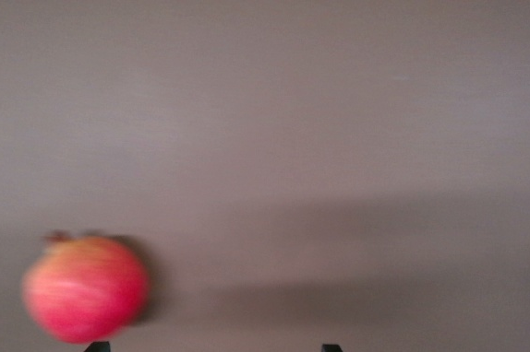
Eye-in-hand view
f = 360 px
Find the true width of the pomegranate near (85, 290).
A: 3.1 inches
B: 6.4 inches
A: 3.1 inches
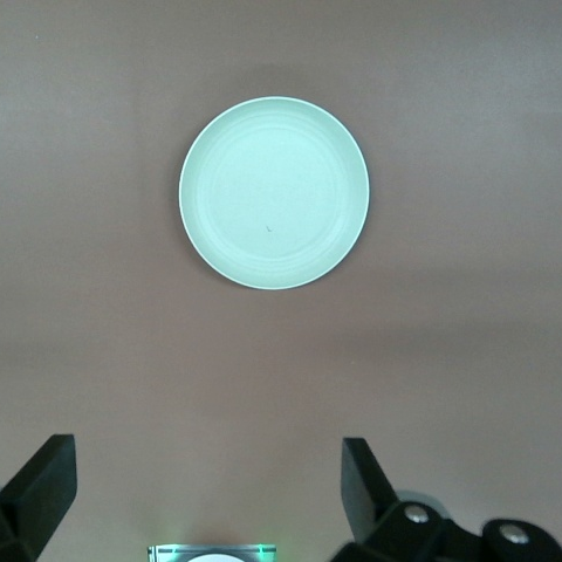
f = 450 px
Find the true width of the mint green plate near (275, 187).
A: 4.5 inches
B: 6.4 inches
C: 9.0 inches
C: 9.0 inches
